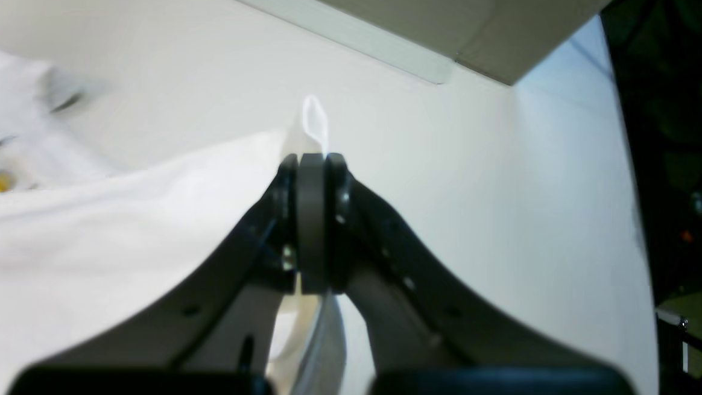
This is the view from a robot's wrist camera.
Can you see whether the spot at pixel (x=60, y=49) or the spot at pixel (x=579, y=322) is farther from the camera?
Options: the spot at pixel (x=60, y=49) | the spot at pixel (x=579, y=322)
the spot at pixel (x=579, y=322)
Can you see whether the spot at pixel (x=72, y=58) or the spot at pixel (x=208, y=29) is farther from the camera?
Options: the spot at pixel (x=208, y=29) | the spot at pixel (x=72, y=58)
the spot at pixel (x=208, y=29)
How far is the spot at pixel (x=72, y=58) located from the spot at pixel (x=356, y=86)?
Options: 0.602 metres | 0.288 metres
0.288 metres
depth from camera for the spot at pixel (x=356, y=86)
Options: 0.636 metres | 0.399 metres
0.399 metres
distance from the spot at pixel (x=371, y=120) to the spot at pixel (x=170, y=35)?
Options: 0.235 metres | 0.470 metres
0.235 metres
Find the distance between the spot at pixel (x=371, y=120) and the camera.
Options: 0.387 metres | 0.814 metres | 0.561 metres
0.387 metres
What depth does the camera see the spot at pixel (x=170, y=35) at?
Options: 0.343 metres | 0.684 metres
0.343 metres
